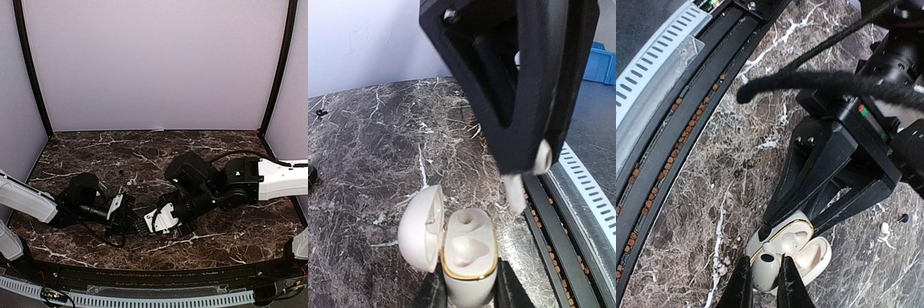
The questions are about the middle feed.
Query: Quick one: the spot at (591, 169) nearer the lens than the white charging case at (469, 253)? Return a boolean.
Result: False
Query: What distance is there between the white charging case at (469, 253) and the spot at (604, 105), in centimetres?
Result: 55.1 cm.
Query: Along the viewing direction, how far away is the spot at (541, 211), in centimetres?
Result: 25.0 cm.
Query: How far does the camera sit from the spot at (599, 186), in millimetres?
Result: 271 mm.
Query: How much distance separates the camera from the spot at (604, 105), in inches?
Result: 18.4 in.
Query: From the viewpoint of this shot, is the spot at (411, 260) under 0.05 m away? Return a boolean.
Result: False
